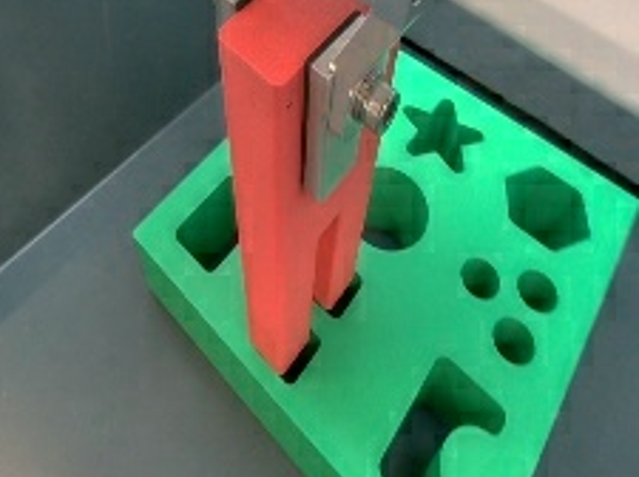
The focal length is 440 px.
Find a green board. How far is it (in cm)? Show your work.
Position in the image: (424, 413)
Opposite edges: (274, 433), (589, 168)
Size in pixels = √((589 − 274)² + (433 − 168)²) = 412 px
Actual size ≈ 24.1 cm
Depth = focal length × actual size ÷ size in pixels = 440 × 24.1 ÷ 412 = 25.7 cm
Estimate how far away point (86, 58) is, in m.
0.323
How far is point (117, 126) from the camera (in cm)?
35.7
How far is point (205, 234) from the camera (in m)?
0.301
